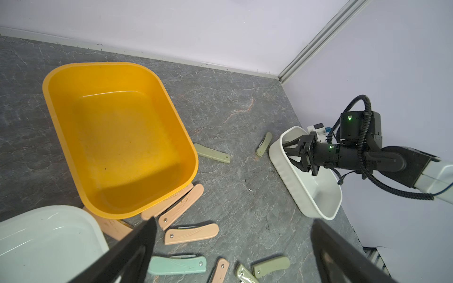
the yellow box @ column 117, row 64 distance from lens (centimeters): 29
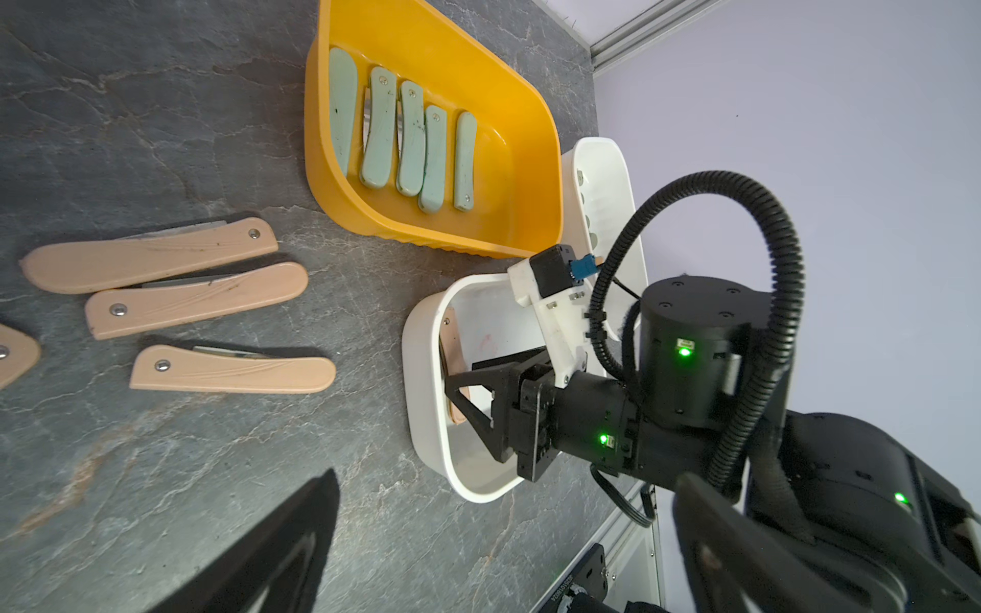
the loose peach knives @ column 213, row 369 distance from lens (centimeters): 19
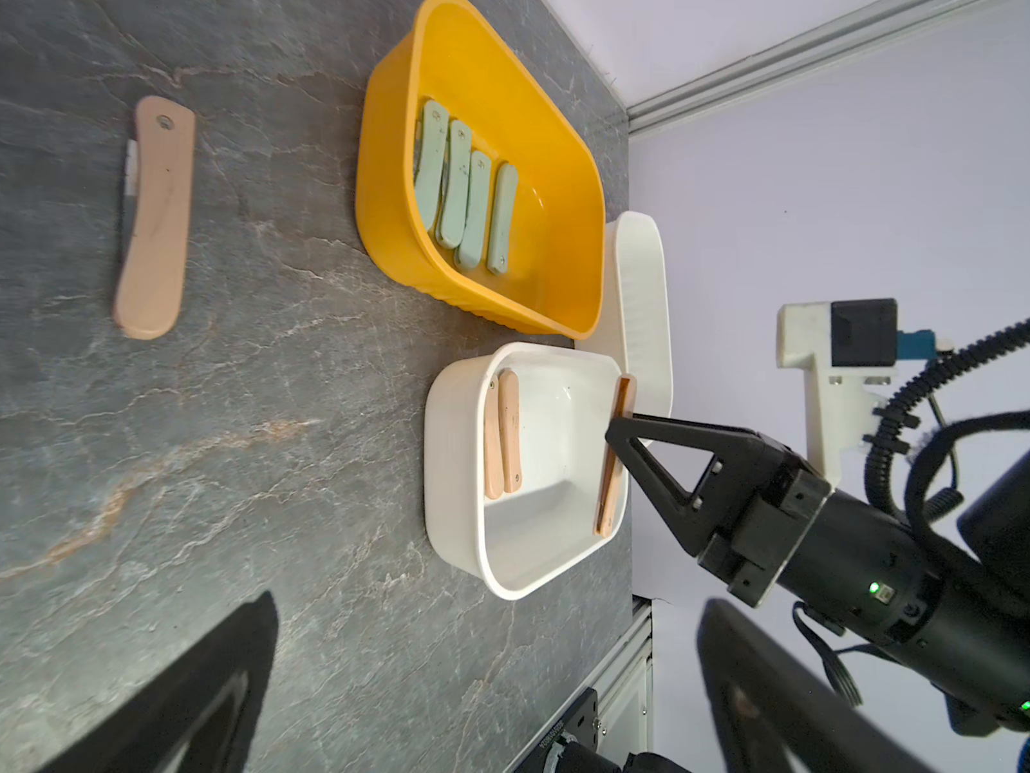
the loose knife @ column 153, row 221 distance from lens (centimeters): 19
